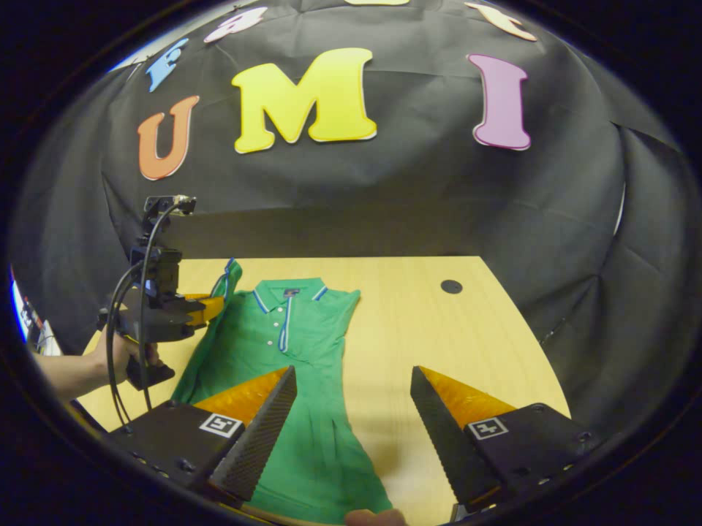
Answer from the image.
Camera distance of the light wood table at (443, 328)? Roughly is fine. Tell me briefly.
Somewhere near 410 mm.
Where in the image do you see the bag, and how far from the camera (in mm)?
This photo doesn't show any bag.
Give the depth of the spot at (448, 234) relative to the camera. Roughly is fine. Tell me briefly.
Roughly 586 mm.
Is the spot at (178, 172) further away from the camera than the spot at (532, 323)?
No.
